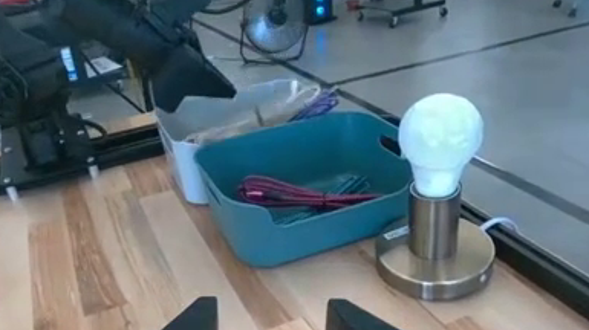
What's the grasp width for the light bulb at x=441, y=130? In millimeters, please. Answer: 53 mm
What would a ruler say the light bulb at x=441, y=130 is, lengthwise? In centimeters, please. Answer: 7.8 cm
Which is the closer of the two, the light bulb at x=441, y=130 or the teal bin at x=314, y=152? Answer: the light bulb
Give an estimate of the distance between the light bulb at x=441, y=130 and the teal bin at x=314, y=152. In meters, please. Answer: 0.212 m
